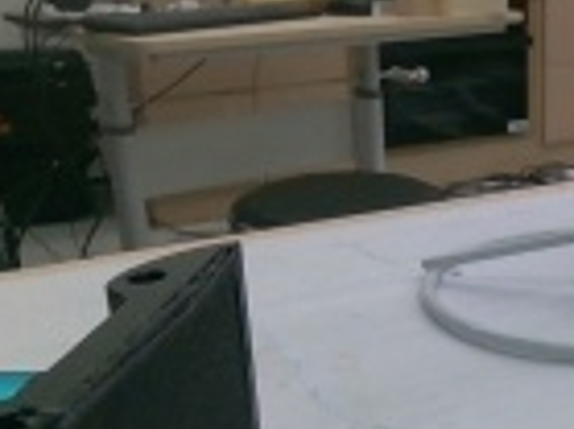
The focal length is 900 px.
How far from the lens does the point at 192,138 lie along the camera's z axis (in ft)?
6.421

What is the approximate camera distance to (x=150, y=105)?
2.614 m

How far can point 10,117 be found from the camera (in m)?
2.734

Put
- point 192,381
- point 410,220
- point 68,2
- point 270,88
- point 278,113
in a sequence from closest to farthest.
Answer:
point 192,381 → point 410,220 → point 68,2 → point 278,113 → point 270,88

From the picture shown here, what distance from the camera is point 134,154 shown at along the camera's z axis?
1.881 m

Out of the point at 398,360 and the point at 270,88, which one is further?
the point at 270,88

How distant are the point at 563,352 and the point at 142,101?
7.862 ft

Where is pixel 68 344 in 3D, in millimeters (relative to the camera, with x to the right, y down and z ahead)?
(-76, 48, 353)

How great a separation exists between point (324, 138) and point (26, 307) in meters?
1.743

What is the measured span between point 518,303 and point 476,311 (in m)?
0.017

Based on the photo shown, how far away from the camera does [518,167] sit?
299.2 centimetres

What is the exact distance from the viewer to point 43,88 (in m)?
2.728

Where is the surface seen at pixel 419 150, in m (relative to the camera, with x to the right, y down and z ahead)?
(0.428, -0.207, 2.899)

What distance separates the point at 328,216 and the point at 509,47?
1840 mm

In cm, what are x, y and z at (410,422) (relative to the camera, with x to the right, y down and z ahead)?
(3.7, 6.2, 26.6)

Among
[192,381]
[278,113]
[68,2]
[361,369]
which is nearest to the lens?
[192,381]

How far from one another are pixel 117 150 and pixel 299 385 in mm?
1613

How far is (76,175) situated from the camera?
2.823 metres

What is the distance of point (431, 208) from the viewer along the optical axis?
18.87 inches

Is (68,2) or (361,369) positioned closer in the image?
(361,369)

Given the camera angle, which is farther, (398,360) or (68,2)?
(68,2)

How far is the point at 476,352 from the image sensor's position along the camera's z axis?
1.004 feet

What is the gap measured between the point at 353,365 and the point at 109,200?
8.666 ft
